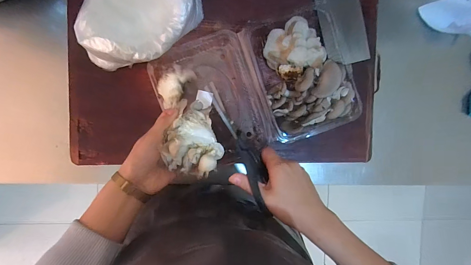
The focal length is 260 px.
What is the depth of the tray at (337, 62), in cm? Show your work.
Edge pixels: (294, 11), (333, 129)
Real size ≈ 22.7 cm
Size in pixels = √((333 − 294)² + (129 − 11)²) = 124 px
Depth = focal length × real size ÷ size in pixels = 260 × 22.7 ÷ 124 = 47.6 cm
